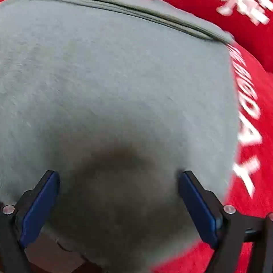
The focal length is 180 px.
Would you say pixel (140, 79) lies more than 0.07 meters from where the camera is?
Answer:
yes
Depth reading at pixel (77, 135)?
Answer:
approx. 0.119 meters
pixel (7, 15) vs pixel (106, 180), which is further away
Answer:
pixel (7, 15)
Depth reading at pixel (209, 194)?
Answer:
approx. 0.089 meters
